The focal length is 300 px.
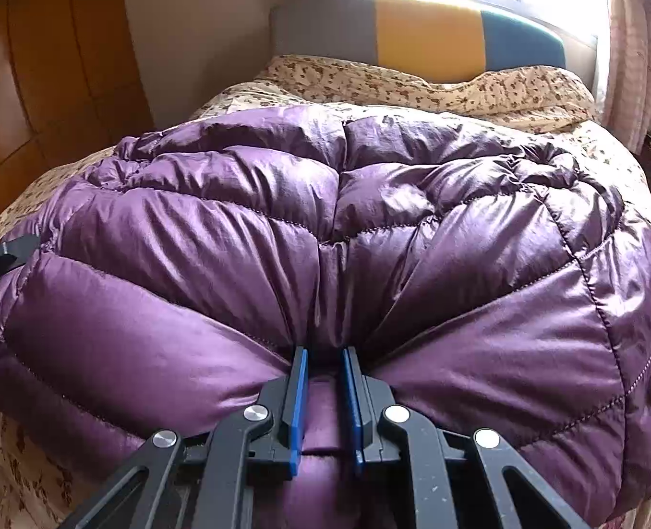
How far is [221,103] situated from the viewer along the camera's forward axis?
26.16 inches

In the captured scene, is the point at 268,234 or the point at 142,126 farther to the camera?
the point at 142,126

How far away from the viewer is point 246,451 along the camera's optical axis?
59mm

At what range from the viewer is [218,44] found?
1118 mm

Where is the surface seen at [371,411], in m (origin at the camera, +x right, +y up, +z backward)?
(0.014, -0.043, -0.080)

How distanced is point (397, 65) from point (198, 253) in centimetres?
102.6

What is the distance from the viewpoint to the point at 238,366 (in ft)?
0.32

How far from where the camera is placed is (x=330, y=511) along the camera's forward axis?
66mm

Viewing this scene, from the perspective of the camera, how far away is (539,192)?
0.15 meters

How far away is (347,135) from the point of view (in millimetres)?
217

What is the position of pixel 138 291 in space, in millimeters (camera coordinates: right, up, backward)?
(-77, -9, -105)

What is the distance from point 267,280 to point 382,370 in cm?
6.0

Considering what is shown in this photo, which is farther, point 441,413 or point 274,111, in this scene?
point 274,111

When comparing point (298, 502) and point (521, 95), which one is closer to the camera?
point (298, 502)

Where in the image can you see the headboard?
(427,29)

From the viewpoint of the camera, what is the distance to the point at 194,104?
1.38 metres

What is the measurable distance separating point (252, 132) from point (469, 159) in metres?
0.16

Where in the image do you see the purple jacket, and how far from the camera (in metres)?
(346, 264), 0.137 metres

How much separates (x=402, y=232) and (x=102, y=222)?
15.4 centimetres
